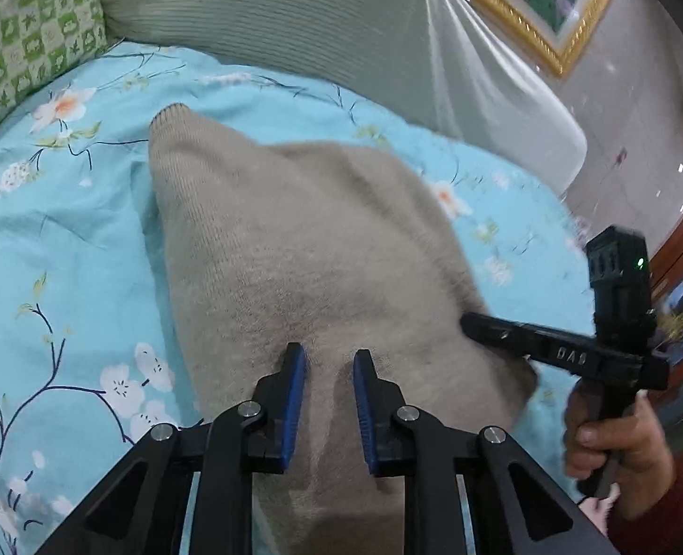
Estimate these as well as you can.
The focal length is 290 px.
more distant: the spot at column 86, row 260 or the spot at column 574, row 324 - The spot at column 574, row 324.
more distant: the spot at column 389, row 68 or the spot at column 265, row 129 - The spot at column 389, row 68.
more distant: the spot at column 195, row 405 or the spot at column 563, row 309 - The spot at column 563, row 309.
the spot at column 129, row 357 camera depth - 5 inches.
dist the spot at column 195, row 405 to the spot at column 389, row 68 - 25 inches.
Euclidean distance the spot at column 86, row 260 to the spot at column 129, row 357 - 3 inches.
point-to-point distance the spot at column 574, row 324–the spot at column 265, row 129 - 23 inches.
